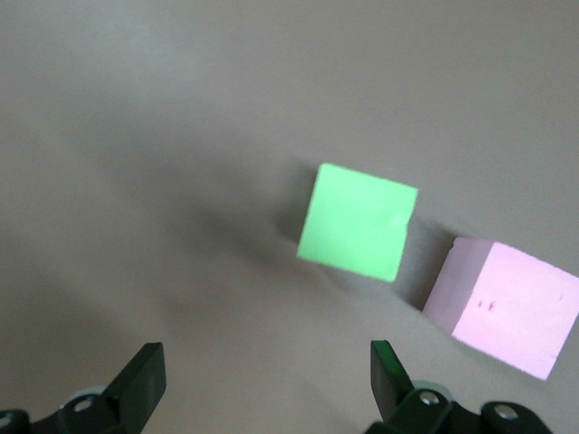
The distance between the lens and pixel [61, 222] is 28 cm.
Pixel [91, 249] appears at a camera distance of 28 cm.
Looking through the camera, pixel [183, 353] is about 27 cm away.
